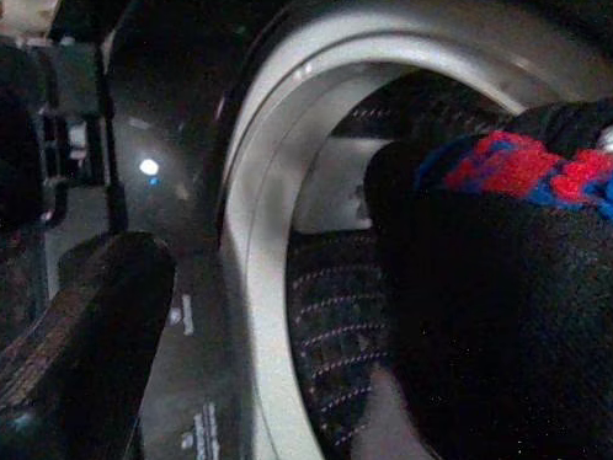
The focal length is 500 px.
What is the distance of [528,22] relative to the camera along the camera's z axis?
0.211 meters

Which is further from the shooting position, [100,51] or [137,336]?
[100,51]

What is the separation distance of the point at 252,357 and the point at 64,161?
0.243 meters

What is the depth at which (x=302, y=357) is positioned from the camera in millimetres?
525

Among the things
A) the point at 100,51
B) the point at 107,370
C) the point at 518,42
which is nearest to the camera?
the point at 107,370

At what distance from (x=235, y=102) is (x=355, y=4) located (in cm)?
15.3

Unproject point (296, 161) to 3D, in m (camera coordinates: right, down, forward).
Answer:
(-0.010, -0.061, 0.450)

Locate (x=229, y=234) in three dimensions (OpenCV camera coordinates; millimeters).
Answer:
(-71, 4, 458)

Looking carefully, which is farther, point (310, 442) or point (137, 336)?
point (310, 442)

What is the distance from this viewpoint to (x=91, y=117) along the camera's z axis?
380 mm

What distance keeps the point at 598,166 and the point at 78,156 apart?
0.374 metres

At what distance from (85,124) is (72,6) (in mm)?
85

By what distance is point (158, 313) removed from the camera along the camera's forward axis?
92 mm

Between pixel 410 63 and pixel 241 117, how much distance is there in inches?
7.08

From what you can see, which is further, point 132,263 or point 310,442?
point 310,442

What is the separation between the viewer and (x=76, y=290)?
0.073 m

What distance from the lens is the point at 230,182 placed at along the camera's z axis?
1.459 feet

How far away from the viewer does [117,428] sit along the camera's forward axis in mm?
73

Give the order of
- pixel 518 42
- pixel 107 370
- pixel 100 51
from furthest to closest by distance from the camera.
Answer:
pixel 100 51 > pixel 518 42 > pixel 107 370

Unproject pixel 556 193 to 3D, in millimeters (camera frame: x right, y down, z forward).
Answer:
(41, -6, 84)

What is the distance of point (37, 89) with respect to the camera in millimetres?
365

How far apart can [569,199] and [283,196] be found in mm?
390

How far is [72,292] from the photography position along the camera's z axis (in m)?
0.073
